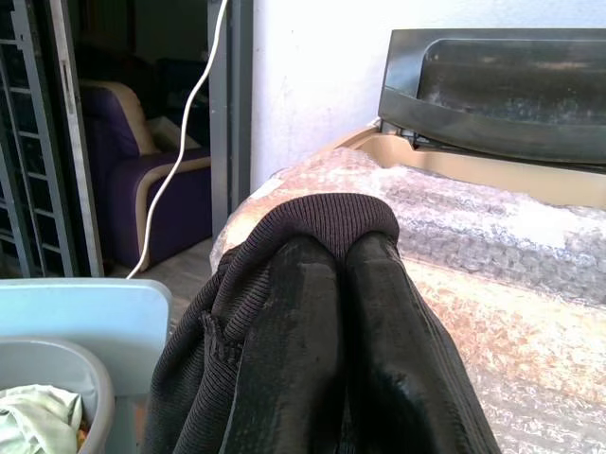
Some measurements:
Point to the ribbed hem, then give the depth in cm. <316, 216>, 8 cm
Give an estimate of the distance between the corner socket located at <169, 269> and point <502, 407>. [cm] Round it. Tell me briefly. I can't find the corner socket in this picture.
